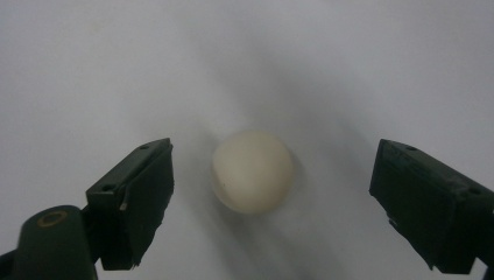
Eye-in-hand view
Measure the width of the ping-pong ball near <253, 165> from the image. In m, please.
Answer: The ping-pong ball near <253, 165>: about 0.036 m.
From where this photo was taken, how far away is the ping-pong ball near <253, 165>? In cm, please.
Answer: It's 10.7 cm away.
